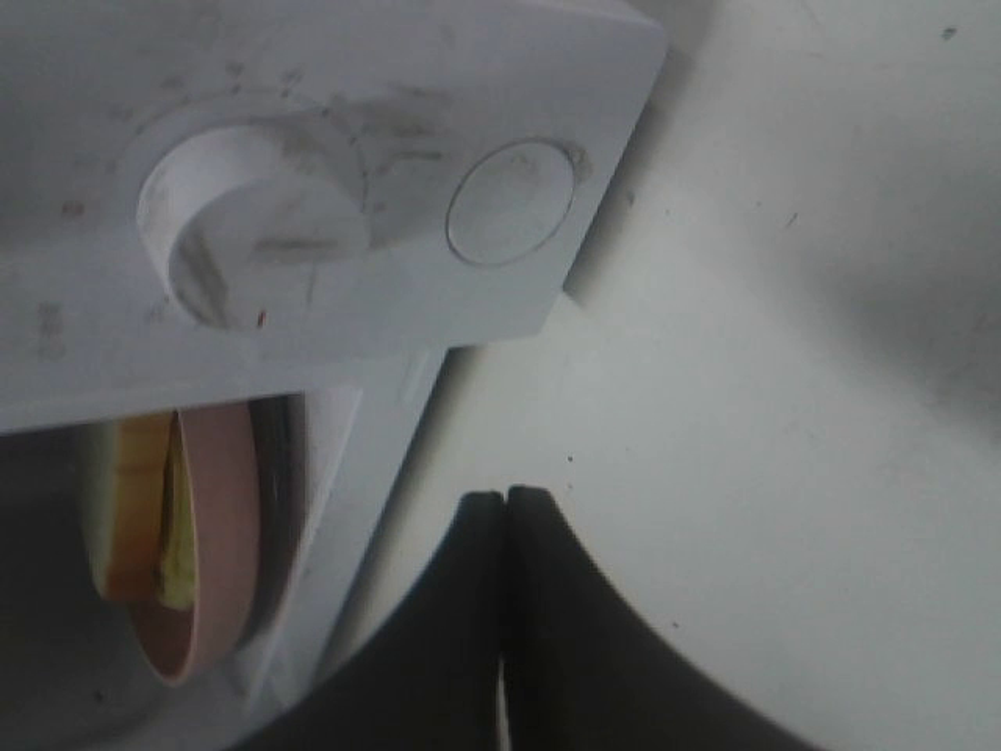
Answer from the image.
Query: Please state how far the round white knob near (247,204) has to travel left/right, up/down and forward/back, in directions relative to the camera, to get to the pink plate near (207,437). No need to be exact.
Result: Left: 7 cm / down: 6 cm / forward: 16 cm
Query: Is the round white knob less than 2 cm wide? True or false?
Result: False
